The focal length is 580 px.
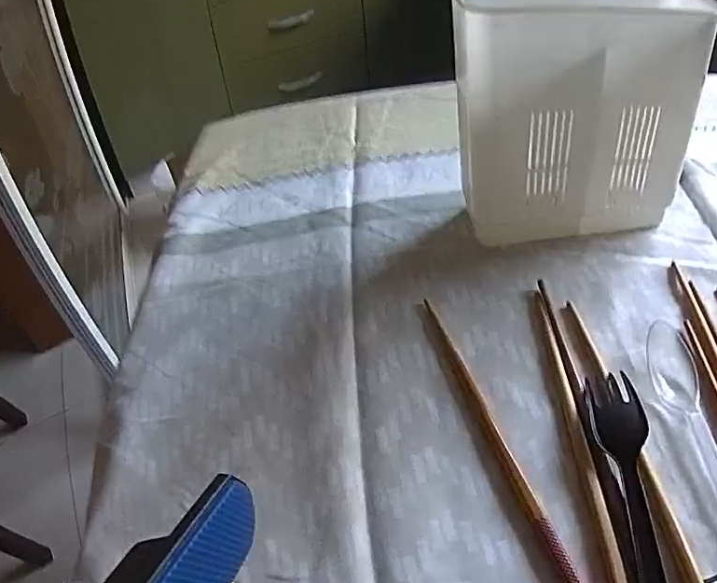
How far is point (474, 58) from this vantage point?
0.280 metres

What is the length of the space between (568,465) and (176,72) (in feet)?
5.454

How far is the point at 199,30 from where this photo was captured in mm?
1522

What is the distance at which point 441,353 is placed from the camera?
0.313m

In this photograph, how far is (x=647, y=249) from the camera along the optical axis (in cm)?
34.3

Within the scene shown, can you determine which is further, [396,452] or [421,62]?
[421,62]

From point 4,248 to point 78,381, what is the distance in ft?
1.205

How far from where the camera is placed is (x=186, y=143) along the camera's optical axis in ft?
5.790

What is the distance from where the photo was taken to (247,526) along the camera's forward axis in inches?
4.29

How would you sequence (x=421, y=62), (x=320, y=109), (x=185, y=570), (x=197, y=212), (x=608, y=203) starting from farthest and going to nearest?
1. (x=421, y=62)
2. (x=320, y=109)
3. (x=197, y=212)
4. (x=608, y=203)
5. (x=185, y=570)

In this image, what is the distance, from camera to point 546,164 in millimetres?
326

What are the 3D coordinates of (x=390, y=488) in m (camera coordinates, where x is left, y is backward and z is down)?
(-0.013, -0.264, 0.094)

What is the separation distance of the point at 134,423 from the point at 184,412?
0.033 m

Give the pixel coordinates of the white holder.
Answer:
(584, 103)

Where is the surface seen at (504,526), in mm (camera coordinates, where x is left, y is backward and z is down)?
(-63, -240, 107)

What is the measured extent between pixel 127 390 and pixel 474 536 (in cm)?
22.1

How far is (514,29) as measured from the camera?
0.267 meters

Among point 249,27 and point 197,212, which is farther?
point 249,27
